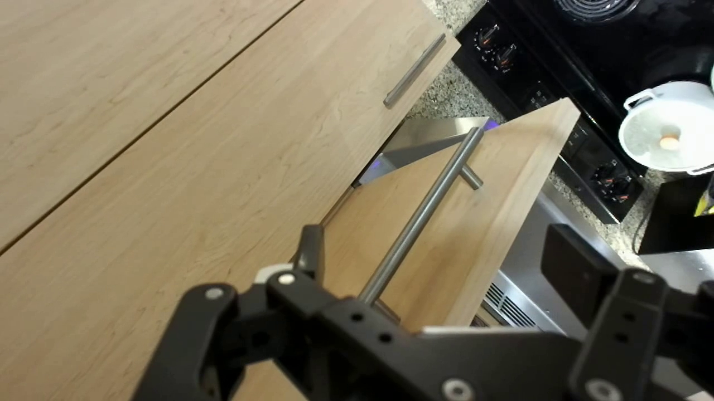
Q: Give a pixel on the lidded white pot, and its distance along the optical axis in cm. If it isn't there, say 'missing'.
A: (664, 120), 113 cm
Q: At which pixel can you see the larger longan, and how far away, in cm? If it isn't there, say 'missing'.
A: missing
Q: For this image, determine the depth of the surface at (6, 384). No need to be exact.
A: Approx. 42 cm.
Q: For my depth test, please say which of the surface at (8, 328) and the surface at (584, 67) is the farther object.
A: The surface at (584, 67).
